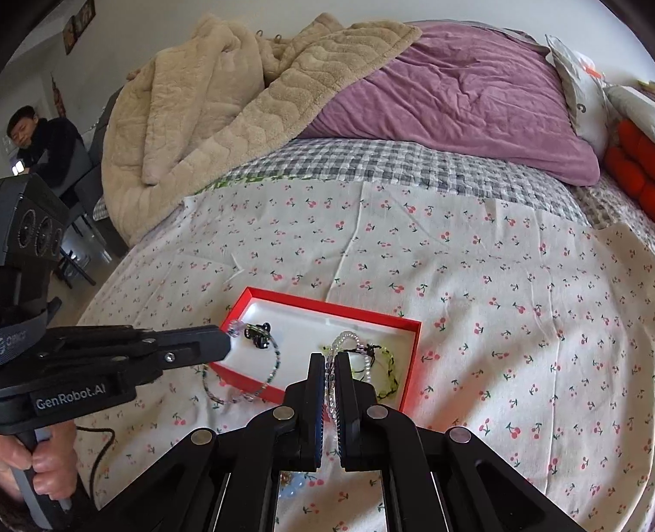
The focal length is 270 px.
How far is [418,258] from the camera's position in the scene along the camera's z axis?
32.9cm

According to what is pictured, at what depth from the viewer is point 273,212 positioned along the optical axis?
17.35 inches

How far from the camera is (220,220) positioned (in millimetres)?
467

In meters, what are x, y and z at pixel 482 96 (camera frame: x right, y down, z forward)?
(0.359, -0.413, 0.456)

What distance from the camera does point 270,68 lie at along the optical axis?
0.73m

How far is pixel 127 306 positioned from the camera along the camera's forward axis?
37.1cm

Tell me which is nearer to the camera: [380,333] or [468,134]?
[380,333]

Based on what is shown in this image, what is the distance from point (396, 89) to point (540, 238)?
1.530ft

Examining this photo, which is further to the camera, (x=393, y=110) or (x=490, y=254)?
(x=393, y=110)

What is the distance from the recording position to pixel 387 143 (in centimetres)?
51.9

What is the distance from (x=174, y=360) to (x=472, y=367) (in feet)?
0.83

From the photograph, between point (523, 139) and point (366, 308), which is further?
point (523, 139)

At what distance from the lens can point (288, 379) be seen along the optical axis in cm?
21.3

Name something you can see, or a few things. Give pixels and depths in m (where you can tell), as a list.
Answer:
- purple quilt [459, 98]: 0.478 m
- green beaded bracelet [390, 364]
- seated person [36, 141]
- beige blanket [226, 102]: 0.700 m
- thin green-and-lilac beaded bracelet [267, 378]
- clear beaded bracelet [336, 348]

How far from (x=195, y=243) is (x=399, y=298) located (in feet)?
1.13

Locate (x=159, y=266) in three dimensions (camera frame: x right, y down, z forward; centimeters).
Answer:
(-30.7, -0.7, 41.9)

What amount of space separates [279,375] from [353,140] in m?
0.51

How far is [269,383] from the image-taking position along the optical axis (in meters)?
0.21
